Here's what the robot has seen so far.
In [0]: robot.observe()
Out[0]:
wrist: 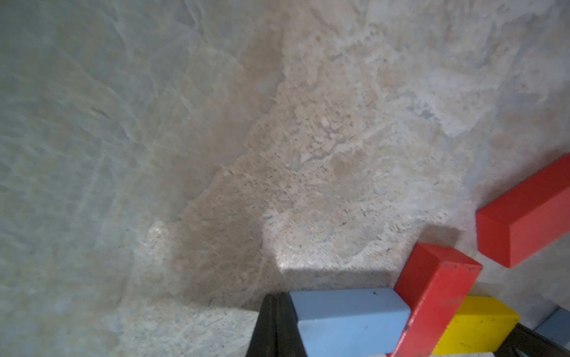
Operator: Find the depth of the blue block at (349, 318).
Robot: 88 mm
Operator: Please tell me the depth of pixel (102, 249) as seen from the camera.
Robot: 69 mm
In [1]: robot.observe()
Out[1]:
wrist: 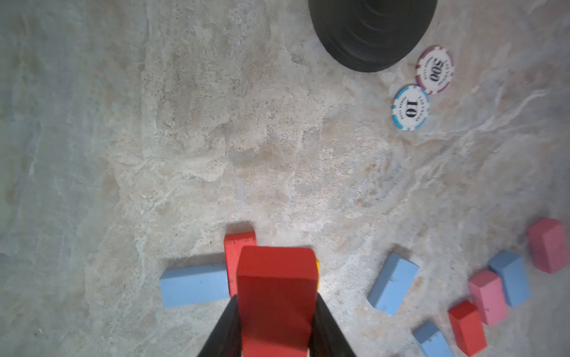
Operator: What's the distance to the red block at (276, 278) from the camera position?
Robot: 71 mm
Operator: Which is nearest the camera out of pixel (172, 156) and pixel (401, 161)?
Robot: pixel (172, 156)
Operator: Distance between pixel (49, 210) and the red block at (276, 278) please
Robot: 211 mm
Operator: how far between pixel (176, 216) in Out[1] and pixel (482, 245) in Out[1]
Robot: 346 mm
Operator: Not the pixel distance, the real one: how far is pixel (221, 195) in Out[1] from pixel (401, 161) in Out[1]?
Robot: 181 mm
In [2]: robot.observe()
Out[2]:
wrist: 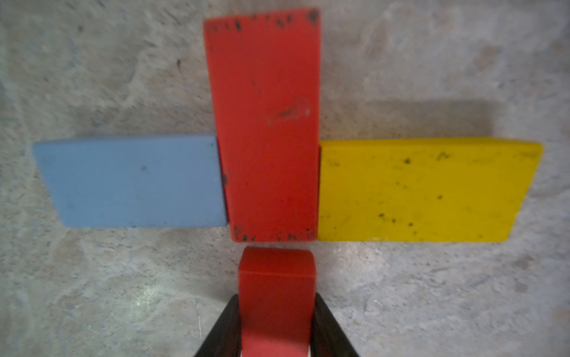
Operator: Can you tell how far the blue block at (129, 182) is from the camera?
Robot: 64 mm
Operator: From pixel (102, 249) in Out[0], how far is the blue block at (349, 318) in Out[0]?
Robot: 100 mm
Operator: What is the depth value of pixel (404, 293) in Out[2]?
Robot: 87 mm
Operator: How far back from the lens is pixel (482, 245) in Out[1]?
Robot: 237 mm
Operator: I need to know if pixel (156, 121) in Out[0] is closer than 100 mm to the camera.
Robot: yes
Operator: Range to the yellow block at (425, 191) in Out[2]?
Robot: 60 mm
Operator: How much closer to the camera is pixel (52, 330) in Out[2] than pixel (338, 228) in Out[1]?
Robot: 95 mm
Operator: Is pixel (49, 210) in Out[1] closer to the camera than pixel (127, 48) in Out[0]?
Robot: no
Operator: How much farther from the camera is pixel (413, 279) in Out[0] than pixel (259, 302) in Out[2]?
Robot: 22 mm
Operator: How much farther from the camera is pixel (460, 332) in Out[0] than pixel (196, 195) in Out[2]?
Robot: 50 mm
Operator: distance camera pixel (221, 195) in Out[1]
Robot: 182 mm
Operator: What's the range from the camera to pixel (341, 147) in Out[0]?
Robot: 75 mm
